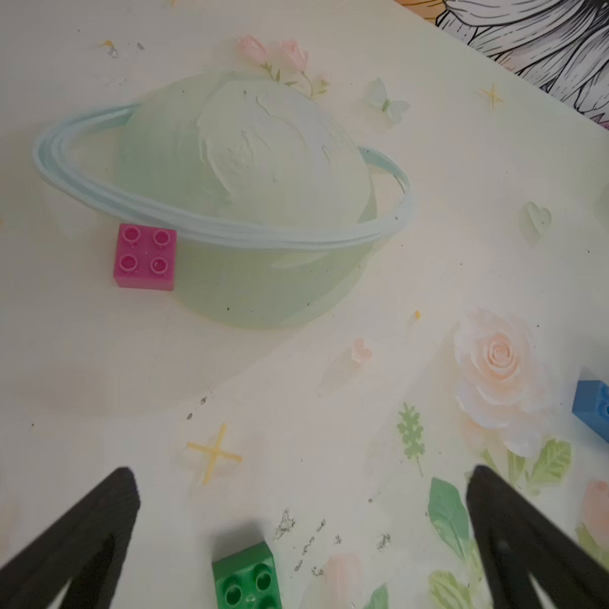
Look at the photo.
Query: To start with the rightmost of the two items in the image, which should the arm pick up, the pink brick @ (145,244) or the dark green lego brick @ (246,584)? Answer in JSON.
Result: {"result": "the dark green lego brick"}
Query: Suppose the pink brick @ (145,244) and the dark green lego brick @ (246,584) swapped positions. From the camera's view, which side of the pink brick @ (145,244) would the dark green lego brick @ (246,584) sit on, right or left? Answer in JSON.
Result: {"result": "left"}
